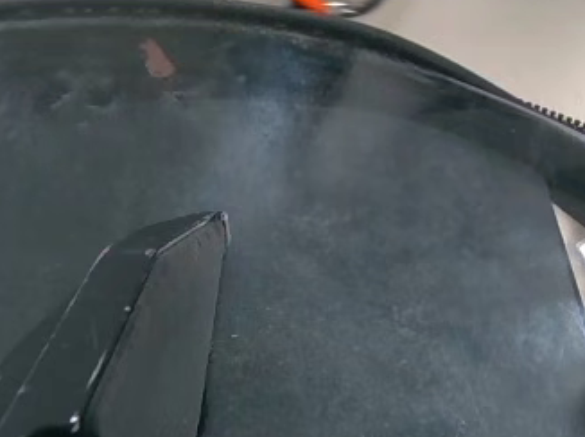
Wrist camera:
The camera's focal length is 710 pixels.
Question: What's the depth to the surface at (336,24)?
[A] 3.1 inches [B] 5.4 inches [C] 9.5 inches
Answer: [B]

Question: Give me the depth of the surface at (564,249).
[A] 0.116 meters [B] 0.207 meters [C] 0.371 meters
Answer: [A]

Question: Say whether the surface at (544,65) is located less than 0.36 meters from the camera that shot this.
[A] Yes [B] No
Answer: [A]

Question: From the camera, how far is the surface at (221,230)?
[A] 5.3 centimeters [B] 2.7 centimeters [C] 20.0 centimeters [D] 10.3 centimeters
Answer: [D]

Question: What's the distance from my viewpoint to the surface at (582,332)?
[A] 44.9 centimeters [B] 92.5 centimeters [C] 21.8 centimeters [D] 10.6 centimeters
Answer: [D]

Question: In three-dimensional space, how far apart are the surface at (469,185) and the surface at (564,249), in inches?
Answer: 0.8 inches.

